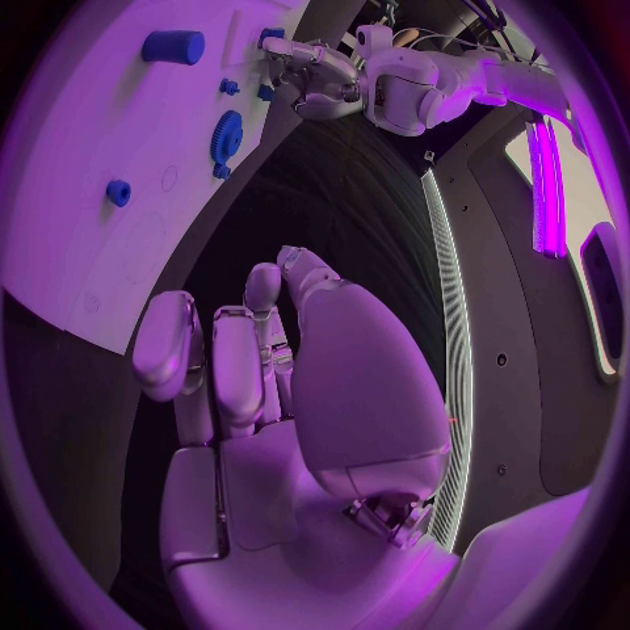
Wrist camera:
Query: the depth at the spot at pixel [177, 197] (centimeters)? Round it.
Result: Approximately 15 cm.
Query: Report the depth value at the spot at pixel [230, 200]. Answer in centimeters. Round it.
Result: Its depth is about 35 cm.
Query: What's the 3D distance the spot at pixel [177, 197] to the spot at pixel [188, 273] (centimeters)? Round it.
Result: Estimated: 18 cm.
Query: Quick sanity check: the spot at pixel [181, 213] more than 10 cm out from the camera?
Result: yes
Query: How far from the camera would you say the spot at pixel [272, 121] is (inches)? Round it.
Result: 12 in, roughly.
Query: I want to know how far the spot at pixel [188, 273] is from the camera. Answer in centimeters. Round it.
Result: I'd say 30 cm.
